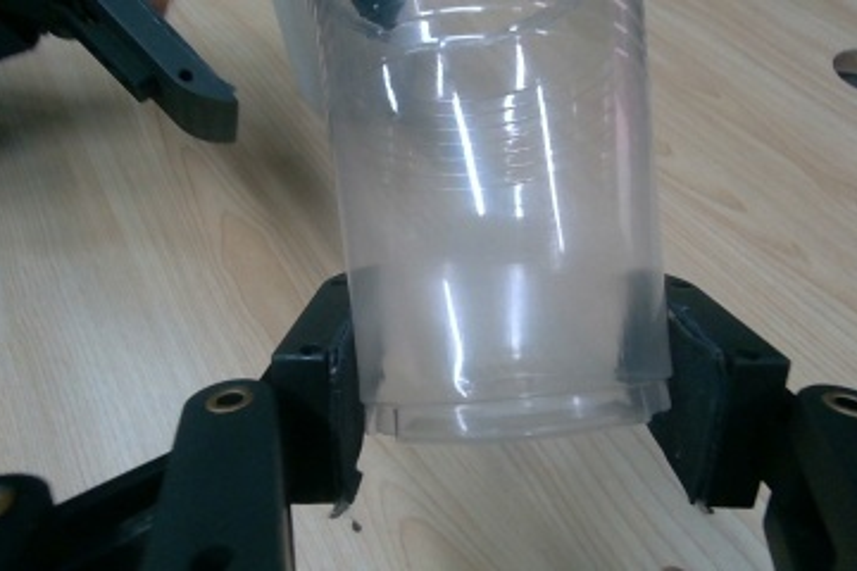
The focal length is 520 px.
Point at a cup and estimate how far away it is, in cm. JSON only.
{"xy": [501, 239], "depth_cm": 7.4}
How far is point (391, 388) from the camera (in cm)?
7.7
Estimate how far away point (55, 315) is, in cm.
23.1
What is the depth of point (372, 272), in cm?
7.9
